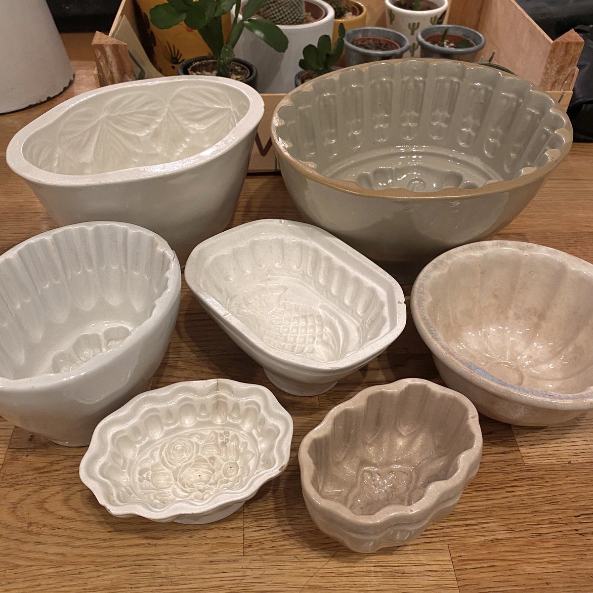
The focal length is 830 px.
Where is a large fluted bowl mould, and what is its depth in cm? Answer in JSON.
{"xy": [416, 154], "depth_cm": 67.0}
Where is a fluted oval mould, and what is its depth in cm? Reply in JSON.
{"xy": [296, 301], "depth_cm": 56.3}
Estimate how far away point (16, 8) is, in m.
0.70
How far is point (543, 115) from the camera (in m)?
0.61
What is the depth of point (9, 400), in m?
0.45
